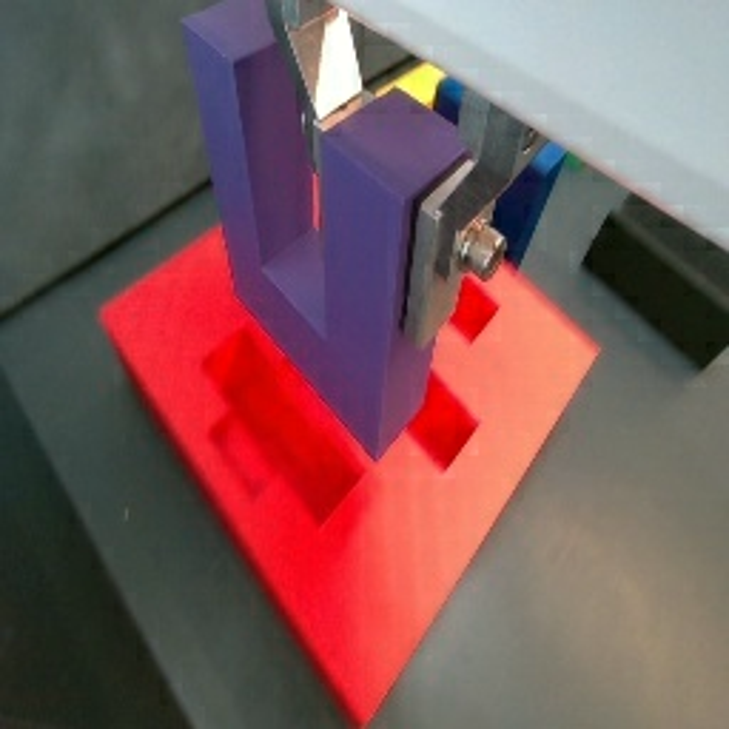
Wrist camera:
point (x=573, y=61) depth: 6.3 cm.
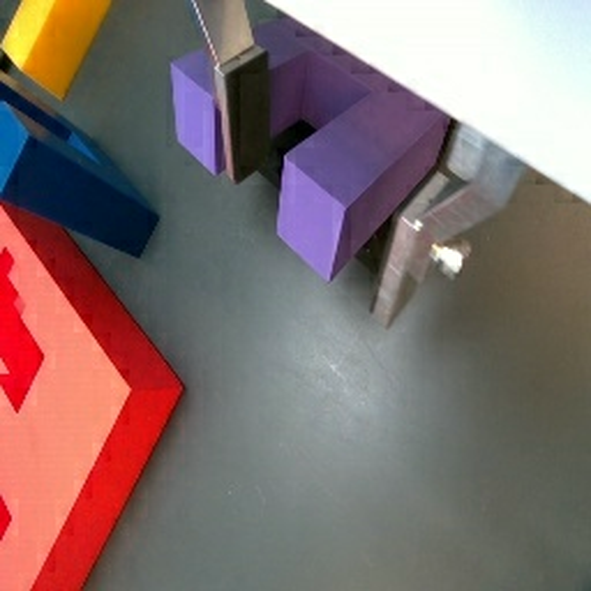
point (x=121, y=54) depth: 30.8 cm.
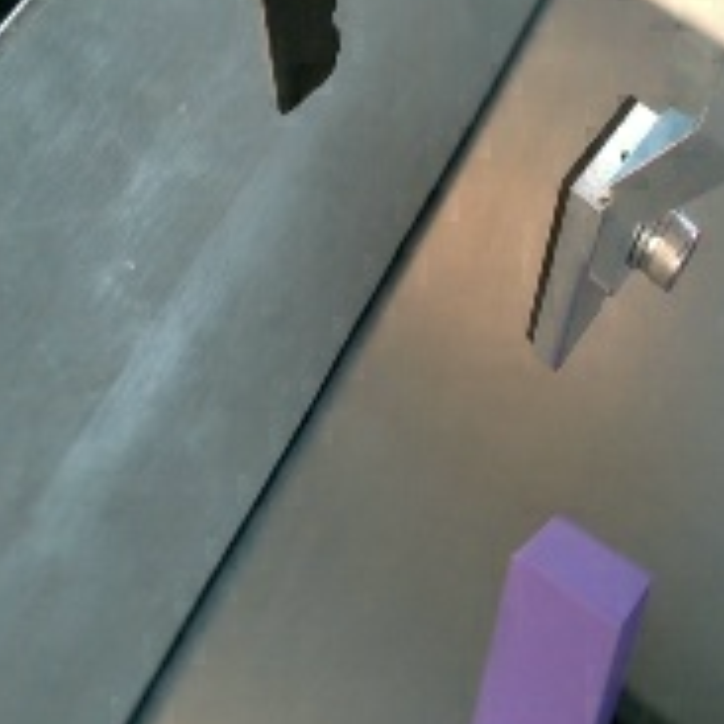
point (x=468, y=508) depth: 27.7 cm.
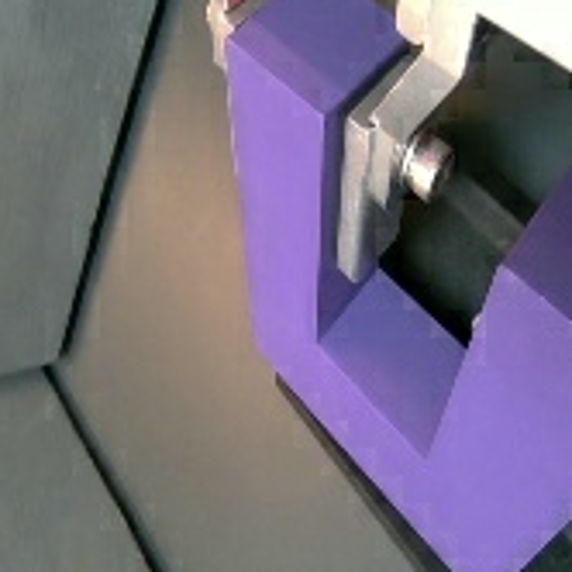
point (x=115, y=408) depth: 31.8 cm.
